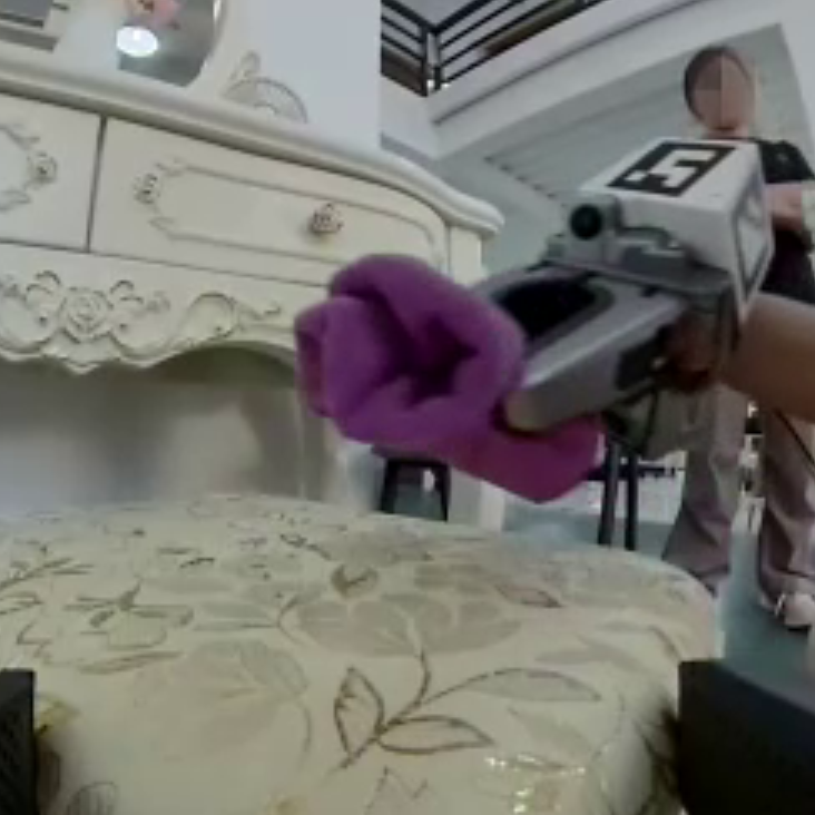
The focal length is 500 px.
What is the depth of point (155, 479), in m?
0.773
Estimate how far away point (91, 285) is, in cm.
34.4
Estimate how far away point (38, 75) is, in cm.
29.2
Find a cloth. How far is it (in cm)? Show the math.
Pixel: (409, 359)
Edge pixels: (410, 453), (495, 305)
Apparent size = √((495 - 410)² + (453 - 305)²) = 171 px
Real size ≈ 4.8 cm
Depth = focal length × real size / apparent size = 500 × 4.8 / 171 = 14.0 cm
